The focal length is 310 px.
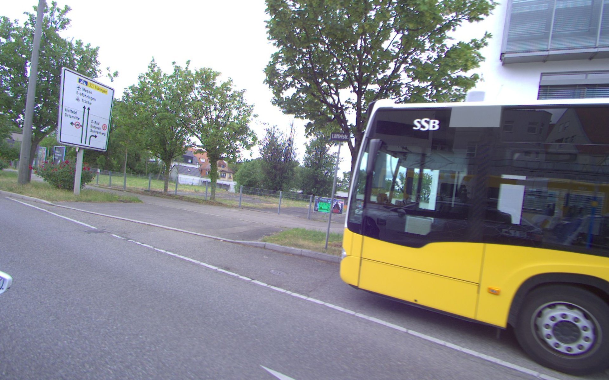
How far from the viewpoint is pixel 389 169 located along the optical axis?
169 inches

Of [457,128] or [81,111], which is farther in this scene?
[81,111]

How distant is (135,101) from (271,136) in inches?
1027

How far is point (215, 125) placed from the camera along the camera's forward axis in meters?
18.5

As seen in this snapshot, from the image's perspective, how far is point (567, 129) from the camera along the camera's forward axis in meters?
3.31

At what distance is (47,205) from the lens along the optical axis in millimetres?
11428

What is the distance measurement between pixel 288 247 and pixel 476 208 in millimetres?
4749

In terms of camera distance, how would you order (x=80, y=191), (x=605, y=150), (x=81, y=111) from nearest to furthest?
1. (x=605, y=150)
2. (x=81, y=111)
3. (x=80, y=191)

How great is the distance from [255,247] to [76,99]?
11482mm

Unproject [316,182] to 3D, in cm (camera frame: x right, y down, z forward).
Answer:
(135, -207, 4194)

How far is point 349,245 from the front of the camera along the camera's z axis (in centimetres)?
454

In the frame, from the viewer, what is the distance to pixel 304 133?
9139mm

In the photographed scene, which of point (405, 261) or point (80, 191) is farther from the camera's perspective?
point (80, 191)

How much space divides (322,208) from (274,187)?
28.5 meters

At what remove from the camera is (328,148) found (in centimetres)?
4107

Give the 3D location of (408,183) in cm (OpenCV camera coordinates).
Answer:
(218, -30, 666)

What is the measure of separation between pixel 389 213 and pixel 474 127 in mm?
1459

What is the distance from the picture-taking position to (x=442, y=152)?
13.1 feet

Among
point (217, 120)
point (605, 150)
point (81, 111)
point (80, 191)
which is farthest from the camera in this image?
point (217, 120)

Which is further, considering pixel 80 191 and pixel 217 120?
pixel 217 120

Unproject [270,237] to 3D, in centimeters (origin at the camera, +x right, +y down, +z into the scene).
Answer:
(-101, 107, 889)

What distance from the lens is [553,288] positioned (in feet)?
11.2

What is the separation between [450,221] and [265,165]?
1562 inches
